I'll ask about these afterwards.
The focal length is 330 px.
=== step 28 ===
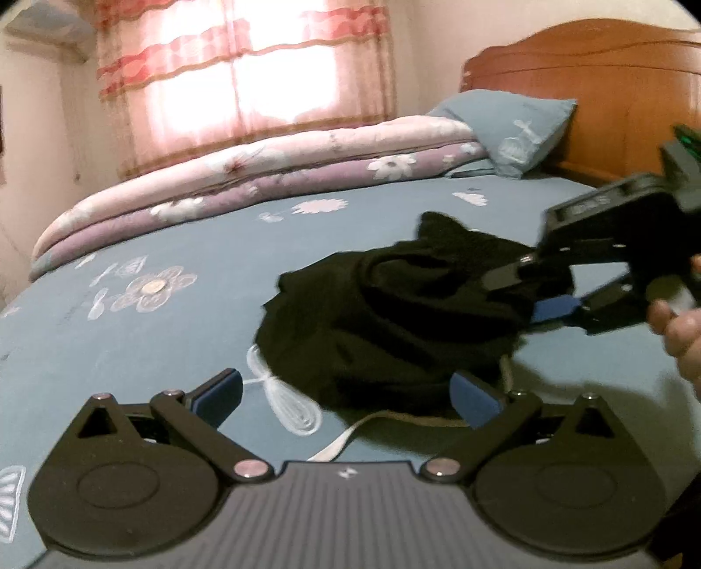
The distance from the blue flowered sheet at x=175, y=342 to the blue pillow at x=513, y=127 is 115.8 cm.
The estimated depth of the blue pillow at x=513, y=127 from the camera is 91.7 cm.
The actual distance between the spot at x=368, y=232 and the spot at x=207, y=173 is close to 62.8 cm.
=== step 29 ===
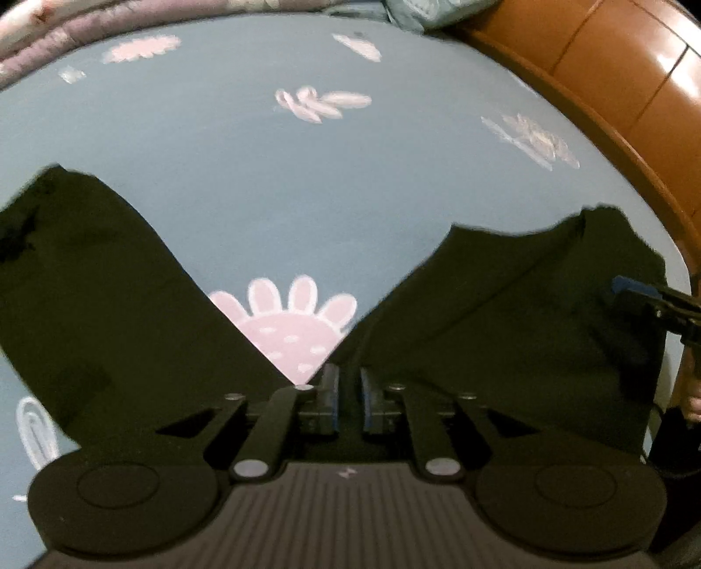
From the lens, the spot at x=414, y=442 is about 6.8 cm away.
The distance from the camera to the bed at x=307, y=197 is 24.4 cm.
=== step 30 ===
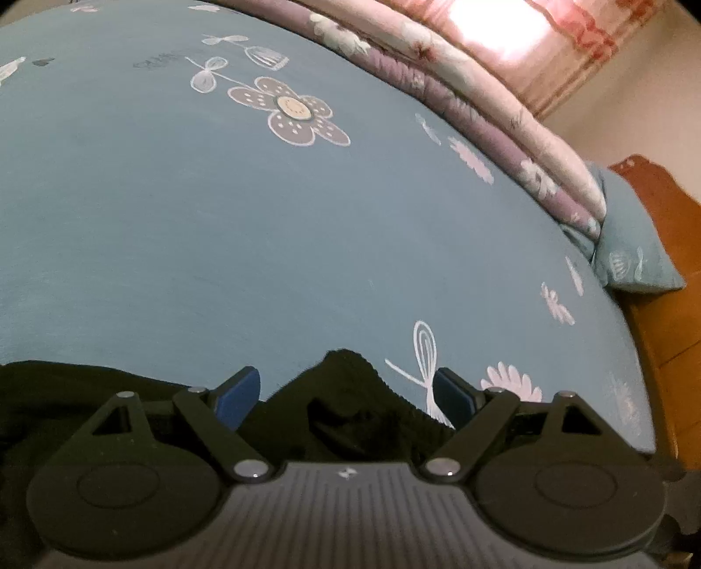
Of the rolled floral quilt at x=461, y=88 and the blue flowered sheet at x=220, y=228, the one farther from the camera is the rolled floral quilt.
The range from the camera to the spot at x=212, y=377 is 17.3 cm.
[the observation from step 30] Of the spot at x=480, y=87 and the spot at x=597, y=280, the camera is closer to the spot at x=480, y=87.
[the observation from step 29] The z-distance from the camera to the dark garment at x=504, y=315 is 19.5 cm.
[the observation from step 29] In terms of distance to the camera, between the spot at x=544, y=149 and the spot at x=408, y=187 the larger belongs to the spot at x=544, y=149.
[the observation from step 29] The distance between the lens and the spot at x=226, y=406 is 8.7 cm.
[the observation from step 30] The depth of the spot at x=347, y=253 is 28.7 cm.
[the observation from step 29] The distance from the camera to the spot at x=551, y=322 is 19.9 cm.
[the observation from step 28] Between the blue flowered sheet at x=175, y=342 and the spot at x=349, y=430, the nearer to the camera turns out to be the spot at x=349, y=430.
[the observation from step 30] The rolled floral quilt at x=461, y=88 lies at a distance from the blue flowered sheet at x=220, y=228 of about 83.3 cm.
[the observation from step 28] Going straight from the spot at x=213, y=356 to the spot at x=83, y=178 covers 256.7 cm.
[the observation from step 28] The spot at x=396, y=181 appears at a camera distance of 102.4 cm.
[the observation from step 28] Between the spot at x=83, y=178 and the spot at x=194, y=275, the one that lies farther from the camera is the spot at x=83, y=178.
